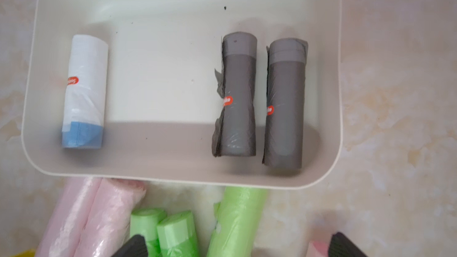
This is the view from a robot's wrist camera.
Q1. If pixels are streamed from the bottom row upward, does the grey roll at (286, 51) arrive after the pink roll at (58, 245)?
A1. Yes.

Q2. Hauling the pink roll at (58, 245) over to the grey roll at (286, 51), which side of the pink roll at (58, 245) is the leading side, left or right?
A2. Right.

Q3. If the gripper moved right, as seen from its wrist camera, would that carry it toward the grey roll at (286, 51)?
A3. Yes.

